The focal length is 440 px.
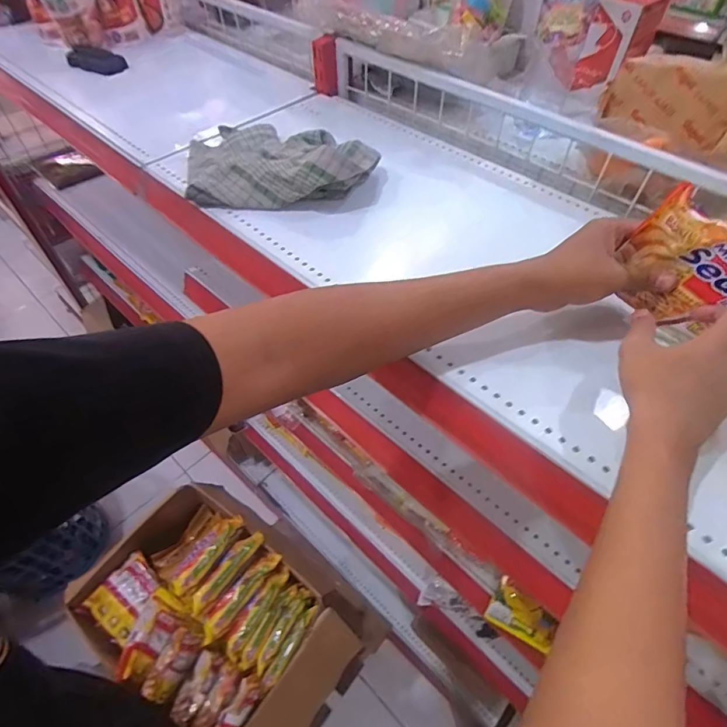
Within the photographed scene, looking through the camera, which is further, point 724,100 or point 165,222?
point 165,222

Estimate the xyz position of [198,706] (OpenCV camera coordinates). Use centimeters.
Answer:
(-23.0, 47.6, 61.6)

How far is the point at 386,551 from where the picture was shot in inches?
38.51

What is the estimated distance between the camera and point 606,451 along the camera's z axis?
35.4 centimetres

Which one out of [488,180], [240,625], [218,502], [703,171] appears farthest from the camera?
[218,502]

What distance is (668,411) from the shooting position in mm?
303

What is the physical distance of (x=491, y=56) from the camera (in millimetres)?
732

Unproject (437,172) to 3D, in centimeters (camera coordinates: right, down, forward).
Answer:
(10.1, -26.1, 60.8)

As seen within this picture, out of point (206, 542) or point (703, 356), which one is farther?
point (206, 542)

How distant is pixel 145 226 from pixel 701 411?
1531 mm

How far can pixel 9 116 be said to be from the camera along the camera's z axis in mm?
1233

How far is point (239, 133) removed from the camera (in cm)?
64.9

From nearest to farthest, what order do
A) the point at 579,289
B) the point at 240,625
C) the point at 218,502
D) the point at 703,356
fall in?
1. the point at 703,356
2. the point at 579,289
3. the point at 240,625
4. the point at 218,502

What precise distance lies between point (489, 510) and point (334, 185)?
1.436ft

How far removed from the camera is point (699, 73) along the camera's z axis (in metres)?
0.490

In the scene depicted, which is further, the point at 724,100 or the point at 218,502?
the point at 218,502

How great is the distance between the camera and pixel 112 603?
719mm

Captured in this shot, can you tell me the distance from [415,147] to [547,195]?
198 millimetres

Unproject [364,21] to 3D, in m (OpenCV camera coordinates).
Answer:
(0.001, -0.485, 0.629)

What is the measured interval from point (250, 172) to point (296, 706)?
0.771 meters

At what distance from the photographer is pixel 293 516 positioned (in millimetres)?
1405

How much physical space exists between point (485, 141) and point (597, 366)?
42.5 cm

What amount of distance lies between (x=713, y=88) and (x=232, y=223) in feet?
1.841
